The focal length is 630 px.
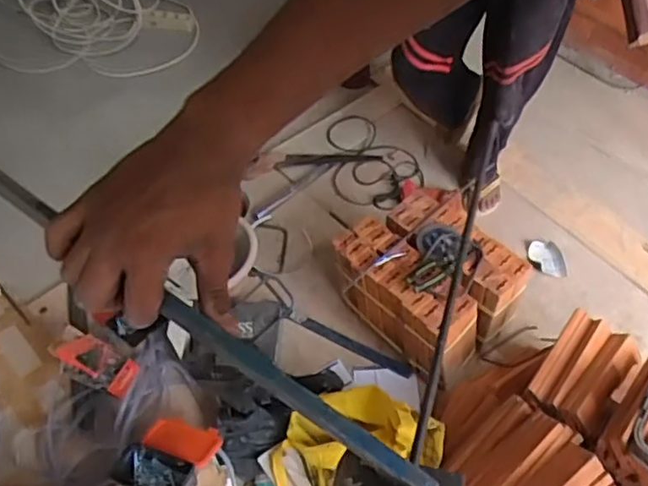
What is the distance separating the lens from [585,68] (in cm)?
217.8

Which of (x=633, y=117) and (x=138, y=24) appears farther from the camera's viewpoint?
(x=138, y=24)

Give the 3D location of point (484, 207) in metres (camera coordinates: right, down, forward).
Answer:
(0.444, -0.098, 1.706)

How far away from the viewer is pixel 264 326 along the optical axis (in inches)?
57.66

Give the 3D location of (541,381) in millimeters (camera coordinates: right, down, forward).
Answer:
(416, 264, 1164)

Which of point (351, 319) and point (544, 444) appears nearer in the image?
point (544, 444)

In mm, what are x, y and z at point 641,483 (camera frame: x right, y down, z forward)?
(573, 434, 1083)

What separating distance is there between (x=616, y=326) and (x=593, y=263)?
0.584 ft

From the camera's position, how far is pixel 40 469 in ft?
4.39

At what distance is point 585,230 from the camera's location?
1.69 metres

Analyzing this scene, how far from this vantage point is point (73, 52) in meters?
2.15

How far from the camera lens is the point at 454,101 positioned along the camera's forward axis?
171.0 cm

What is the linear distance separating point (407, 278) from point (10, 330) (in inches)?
36.13

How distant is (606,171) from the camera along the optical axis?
1.82 metres

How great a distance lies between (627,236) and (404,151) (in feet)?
2.25

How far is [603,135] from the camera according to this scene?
1.90 metres

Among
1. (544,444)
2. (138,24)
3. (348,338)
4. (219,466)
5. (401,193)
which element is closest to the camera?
(544,444)

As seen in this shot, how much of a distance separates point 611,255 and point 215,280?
1.49 m

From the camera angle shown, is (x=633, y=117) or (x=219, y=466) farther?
(x=633, y=117)

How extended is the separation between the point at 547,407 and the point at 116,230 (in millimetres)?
952

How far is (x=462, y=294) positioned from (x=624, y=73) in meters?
1.22

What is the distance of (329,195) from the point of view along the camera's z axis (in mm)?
1797

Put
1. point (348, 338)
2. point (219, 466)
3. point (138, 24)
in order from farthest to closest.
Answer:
1. point (138, 24)
2. point (348, 338)
3. point (219, 466)
